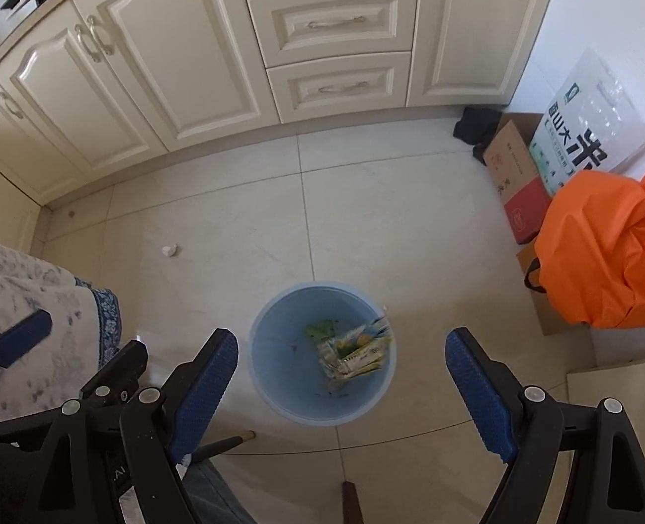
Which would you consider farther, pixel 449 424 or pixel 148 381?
pixel 148 381

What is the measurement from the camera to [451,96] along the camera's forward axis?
812 mm

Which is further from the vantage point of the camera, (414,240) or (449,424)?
(414,240)

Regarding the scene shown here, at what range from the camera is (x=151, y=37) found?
49.7 centimetres

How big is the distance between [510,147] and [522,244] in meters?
0.28

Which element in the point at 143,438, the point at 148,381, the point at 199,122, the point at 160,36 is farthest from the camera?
the point at 199,122

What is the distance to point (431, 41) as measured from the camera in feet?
2.03

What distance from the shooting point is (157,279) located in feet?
2.73

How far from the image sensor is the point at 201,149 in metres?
0.93

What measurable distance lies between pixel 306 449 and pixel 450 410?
357mm

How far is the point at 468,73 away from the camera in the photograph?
0.72 metres

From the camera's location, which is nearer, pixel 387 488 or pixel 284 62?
pixel 387 488

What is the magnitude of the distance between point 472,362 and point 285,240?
0.76 metres

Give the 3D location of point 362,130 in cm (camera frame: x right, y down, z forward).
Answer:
(13.0, -43.1, 93.5)

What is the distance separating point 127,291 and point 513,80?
4.654 ft

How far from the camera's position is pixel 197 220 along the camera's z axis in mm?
882

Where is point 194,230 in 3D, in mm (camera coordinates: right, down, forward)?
(-391, -92, 872)

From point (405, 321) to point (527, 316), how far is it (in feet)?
1.15

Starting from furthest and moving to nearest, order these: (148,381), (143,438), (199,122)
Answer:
(199,122) → (148,381) → (143,438)

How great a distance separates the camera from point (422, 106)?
2.867 ft

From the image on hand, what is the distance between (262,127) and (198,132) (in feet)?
0.68

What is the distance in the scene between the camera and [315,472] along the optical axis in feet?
2.01

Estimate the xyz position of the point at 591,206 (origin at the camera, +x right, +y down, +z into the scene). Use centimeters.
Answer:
(44.5, -8.7, 35.6)
